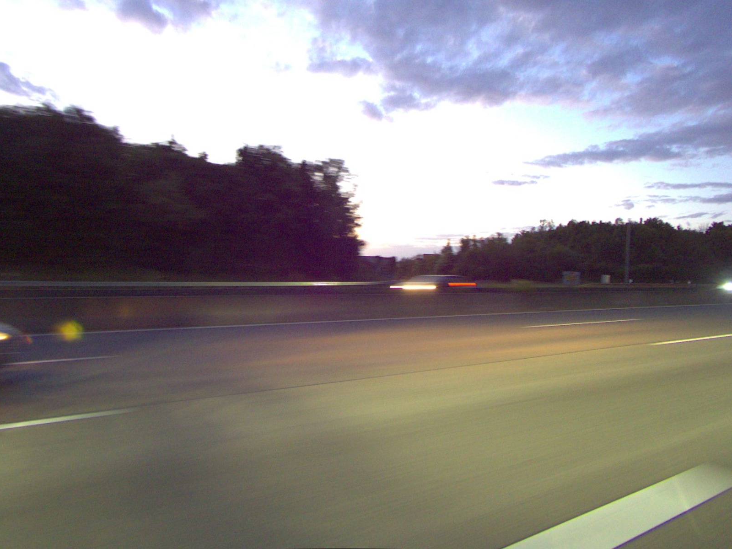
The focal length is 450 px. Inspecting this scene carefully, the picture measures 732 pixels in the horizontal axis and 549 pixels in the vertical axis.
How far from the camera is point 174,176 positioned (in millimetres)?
36794

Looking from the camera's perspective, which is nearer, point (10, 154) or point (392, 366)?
point (392, 366)

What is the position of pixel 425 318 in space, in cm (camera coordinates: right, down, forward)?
(201, 146, 1561)

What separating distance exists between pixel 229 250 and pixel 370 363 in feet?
118

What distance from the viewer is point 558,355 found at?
29.0 feet

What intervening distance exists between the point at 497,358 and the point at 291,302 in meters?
7.57

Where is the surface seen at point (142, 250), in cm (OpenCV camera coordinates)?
(-1836, -185, 3624)

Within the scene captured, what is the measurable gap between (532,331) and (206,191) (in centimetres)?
3437

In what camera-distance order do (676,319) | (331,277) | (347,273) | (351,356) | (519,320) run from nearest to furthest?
(351,356), (519,320), (676,319), (331,277), (347,273)

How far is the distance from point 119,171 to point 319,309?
115ft

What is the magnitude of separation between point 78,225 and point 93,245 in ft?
5.67

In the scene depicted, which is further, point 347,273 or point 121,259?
point 347,273

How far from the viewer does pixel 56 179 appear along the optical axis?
102 feet

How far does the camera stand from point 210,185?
40.5m

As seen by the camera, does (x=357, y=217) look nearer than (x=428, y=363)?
No

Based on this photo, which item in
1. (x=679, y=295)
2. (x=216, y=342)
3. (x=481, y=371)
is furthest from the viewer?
(x=679, y=295)

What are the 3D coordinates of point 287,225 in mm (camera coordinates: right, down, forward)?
(-8050, -4788, 45678)

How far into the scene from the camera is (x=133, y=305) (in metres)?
11.7

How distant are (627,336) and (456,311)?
6.78 m

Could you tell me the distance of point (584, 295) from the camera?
2301 centimetres

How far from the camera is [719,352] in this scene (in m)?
9.71

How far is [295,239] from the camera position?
46.9m

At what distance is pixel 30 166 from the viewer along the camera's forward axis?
30.2 m
